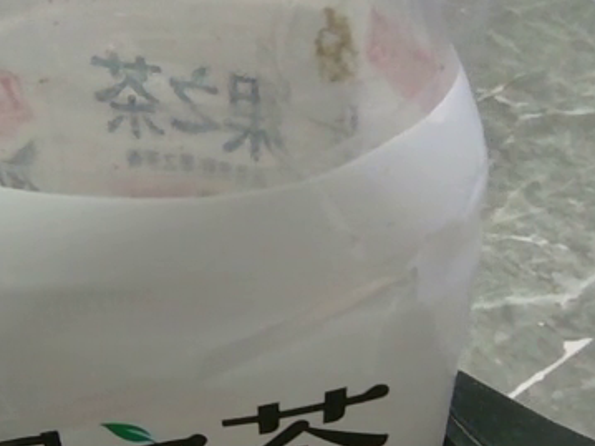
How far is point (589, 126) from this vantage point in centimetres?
64.1

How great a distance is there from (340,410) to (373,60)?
34mm

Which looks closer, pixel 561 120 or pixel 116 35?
pixel 116 35

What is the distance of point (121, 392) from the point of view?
0.067m

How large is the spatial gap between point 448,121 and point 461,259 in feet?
0.046

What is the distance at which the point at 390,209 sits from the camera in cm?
6.6

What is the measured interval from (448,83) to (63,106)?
3.7cm

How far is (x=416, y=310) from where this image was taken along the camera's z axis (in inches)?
2.81

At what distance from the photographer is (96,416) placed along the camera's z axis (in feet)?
0.223

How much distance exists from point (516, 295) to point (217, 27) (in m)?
0.523

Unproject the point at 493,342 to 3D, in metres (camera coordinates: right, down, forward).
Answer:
(0.139, 0.086, 0.534)

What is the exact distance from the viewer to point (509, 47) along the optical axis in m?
0.708

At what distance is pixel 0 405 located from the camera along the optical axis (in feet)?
0.224

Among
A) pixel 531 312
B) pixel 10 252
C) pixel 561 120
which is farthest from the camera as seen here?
pixel 561 120

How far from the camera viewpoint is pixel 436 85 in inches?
2.77

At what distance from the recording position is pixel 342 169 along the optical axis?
0.064m

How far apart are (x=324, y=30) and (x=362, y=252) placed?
0.020 metres

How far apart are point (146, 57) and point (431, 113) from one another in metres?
0.027

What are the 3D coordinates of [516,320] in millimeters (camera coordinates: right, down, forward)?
(158, 72, 543)

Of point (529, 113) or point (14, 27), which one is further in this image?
point (529, 113)

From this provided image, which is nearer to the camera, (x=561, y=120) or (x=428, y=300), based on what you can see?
(x=428, y=300)

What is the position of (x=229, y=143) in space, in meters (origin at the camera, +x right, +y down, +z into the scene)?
(-0.006, -0.007, 0.062)

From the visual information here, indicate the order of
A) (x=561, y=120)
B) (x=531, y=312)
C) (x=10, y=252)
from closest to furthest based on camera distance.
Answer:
1. (x=10, y=252)
2. (x=531, y=312)
3. (x=561, y=120)
